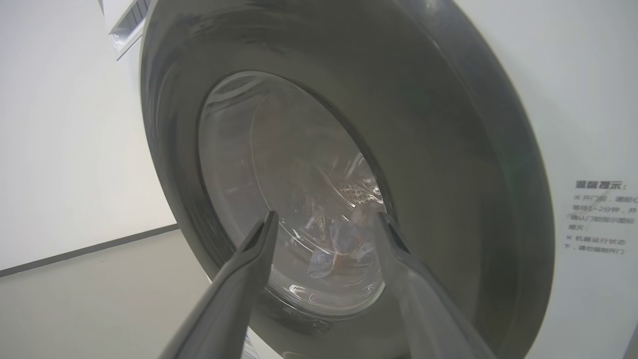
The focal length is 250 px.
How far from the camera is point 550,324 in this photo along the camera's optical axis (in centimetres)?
16.2

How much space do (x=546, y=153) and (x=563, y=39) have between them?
0.191 ft

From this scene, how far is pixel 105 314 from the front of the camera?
87.5 centimetres

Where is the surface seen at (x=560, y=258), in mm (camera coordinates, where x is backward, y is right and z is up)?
(-144, 153, -48)

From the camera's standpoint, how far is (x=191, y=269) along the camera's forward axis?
103.9cm

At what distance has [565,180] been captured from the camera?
0.427ft

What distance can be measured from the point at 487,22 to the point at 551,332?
0.695 ft

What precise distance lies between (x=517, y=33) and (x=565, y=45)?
23 millimetres

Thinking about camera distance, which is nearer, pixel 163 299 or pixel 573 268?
pixel 573 268

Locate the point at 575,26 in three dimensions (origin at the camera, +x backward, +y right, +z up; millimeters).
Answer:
(-106, 124, 74)

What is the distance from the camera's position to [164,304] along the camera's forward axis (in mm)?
871

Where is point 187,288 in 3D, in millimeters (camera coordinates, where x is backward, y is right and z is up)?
(-926, -494, -417)

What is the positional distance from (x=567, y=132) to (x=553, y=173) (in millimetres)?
24

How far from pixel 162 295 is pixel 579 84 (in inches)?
46.80

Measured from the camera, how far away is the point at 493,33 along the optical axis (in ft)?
0.410

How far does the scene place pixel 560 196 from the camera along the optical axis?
134mm

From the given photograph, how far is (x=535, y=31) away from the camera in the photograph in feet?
0.377

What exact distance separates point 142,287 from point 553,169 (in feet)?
4.242

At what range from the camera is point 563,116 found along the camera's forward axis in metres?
0.121
